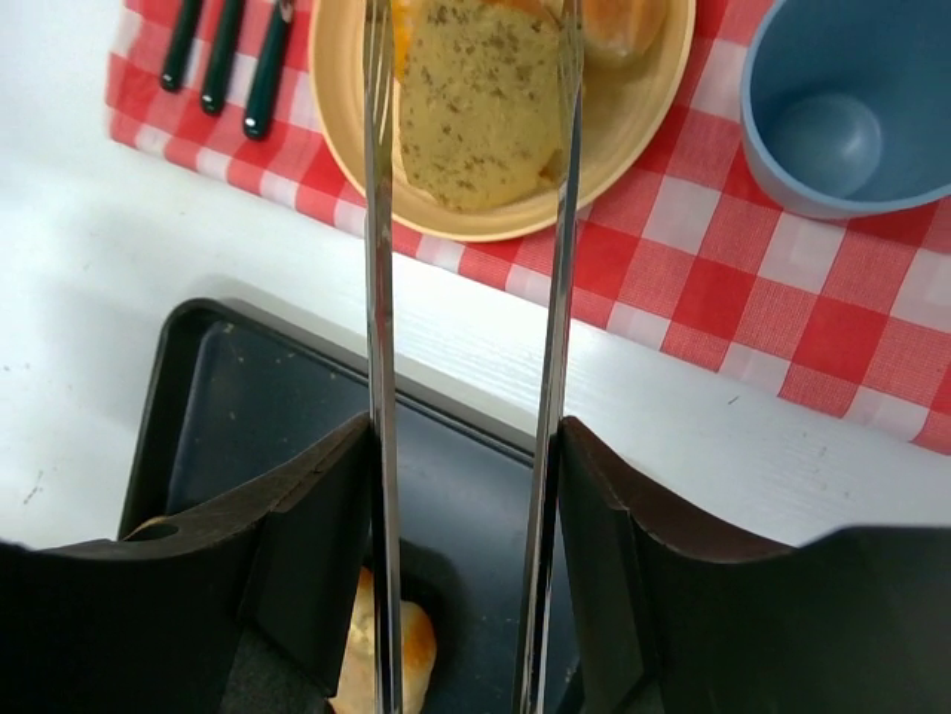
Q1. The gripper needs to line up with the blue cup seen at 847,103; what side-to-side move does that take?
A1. 16.3 cm to the right.

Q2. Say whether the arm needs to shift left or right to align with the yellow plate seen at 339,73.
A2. Left.

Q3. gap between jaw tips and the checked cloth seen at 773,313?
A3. 18.7 cm.

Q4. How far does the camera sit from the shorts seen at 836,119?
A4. No shorts in view, so I can't say.

